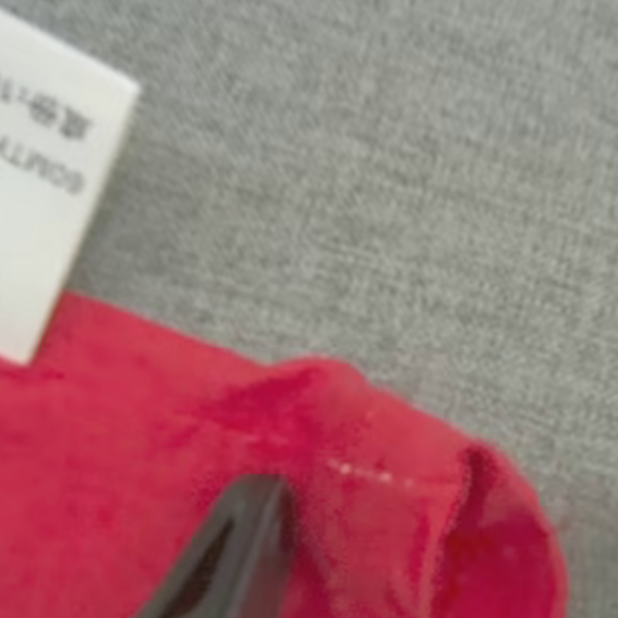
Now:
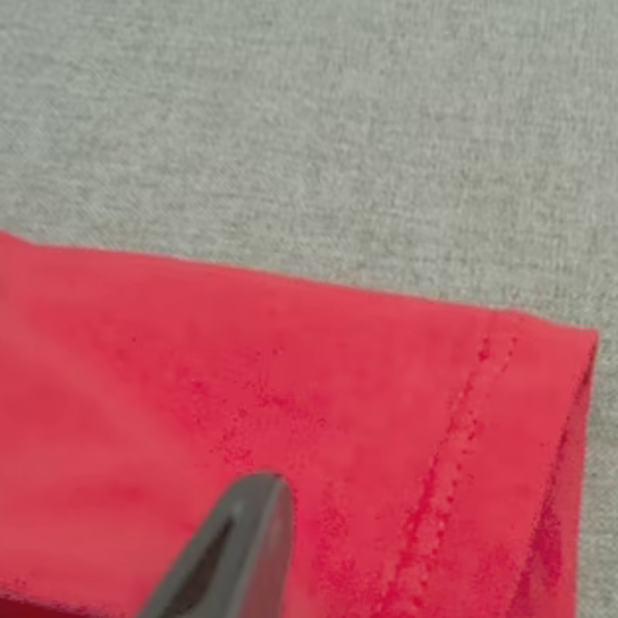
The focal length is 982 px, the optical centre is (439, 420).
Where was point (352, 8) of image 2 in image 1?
[153, 181]
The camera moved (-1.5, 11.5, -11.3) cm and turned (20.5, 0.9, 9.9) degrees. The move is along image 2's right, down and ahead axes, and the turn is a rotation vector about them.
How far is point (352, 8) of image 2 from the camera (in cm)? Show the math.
In image 1: (153, 181)
Lens distortion: small
With the camera's turn undone = (153, 181) rotated by (-20.5, -0.9, -9.9) degrees = (134, 589)
Parallax in y = 589 - 8 = 581 px
Pixels from centre = 589 - 420 = 169 px
Depth = (focal length · move down - pixels from centre · move ahead) / parallax = (982 · 11.5 - 169 · (-11.3)) / 581 = (11293 - (-1909.7)) / 581 = 13202.7 / 581 = 22.7 cm
